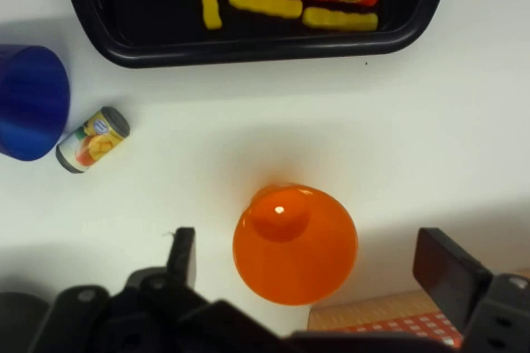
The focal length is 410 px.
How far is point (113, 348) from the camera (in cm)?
11.0
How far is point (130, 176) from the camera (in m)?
0.33
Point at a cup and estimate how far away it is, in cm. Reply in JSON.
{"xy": [295, 254], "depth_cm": 28.4}
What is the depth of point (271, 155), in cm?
32.2
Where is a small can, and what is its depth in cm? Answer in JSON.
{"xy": [92, 139], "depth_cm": 29.5}
